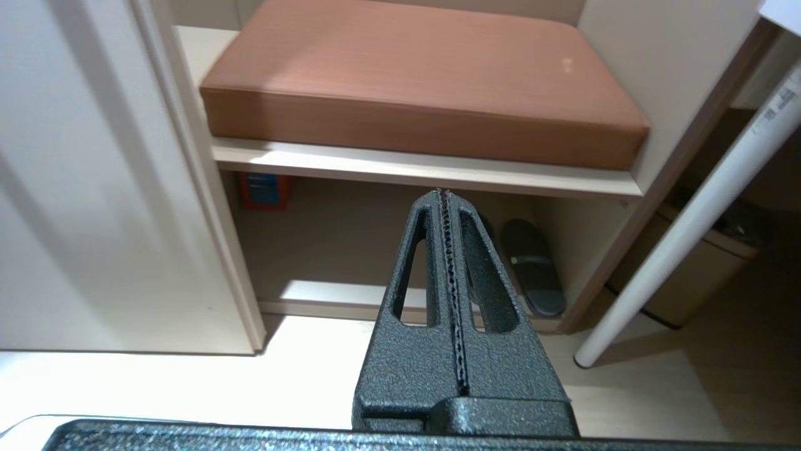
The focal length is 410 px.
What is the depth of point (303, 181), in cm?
111.0
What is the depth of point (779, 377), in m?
0.915
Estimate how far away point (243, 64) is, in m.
0.624
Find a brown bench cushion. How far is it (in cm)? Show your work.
Location: (382, 76)
Edges: (217, 61), (627, 96)
Apparent span = √((627 - 217)² + (96 - 61)²) = 411 px
Actual span ≈ 66.7 cm
Depth = focal length × actual span / apparent span = 410 × 66.7 / 411 = 66.5 cm
